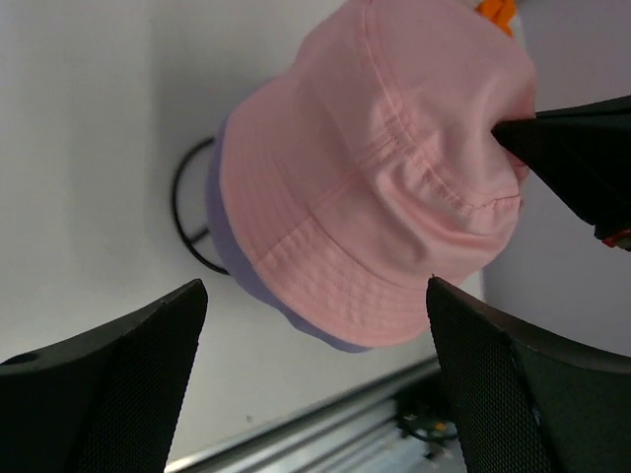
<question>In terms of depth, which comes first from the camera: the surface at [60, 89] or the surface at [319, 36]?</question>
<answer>the surface at [319, 36]</answer>
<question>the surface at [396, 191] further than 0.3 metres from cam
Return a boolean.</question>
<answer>false</answer>
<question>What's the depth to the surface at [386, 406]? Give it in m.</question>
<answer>about 0.548 metres</answer>
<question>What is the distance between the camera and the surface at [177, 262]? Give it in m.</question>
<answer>about 0.346 metres</answer>
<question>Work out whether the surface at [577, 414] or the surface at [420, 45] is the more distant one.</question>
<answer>the surface at [420, 45]</answer>
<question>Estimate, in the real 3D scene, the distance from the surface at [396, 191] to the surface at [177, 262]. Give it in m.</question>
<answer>about 0.229 metres</answer>
